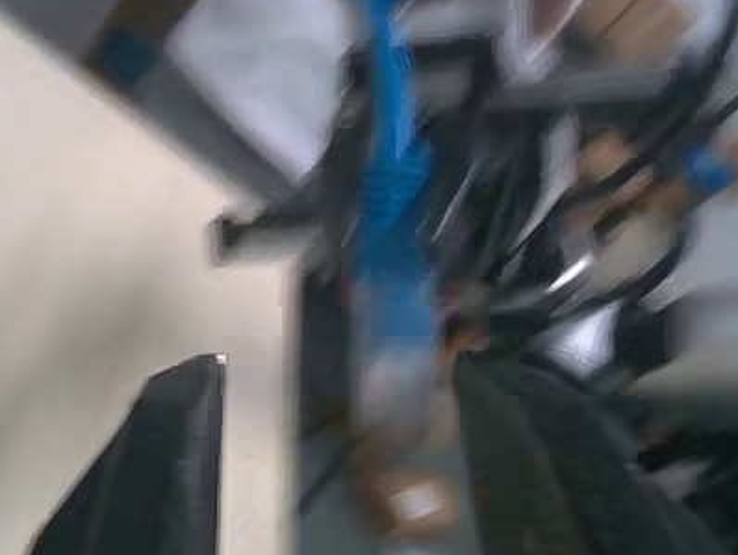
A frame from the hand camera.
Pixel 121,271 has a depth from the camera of 40.0 centimeters.
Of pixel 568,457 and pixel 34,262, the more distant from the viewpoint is pixel 34,262.
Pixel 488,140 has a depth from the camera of 18.8 centimeters.
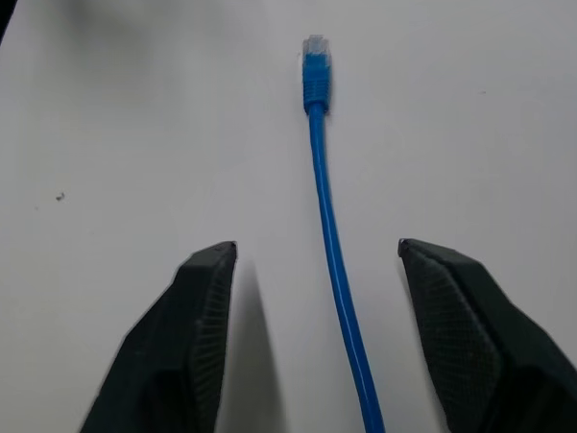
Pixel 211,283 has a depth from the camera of 7.4 centimeters.
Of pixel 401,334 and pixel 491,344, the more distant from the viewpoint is pixel 401,334.
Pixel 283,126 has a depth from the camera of 14.3 centimeters.
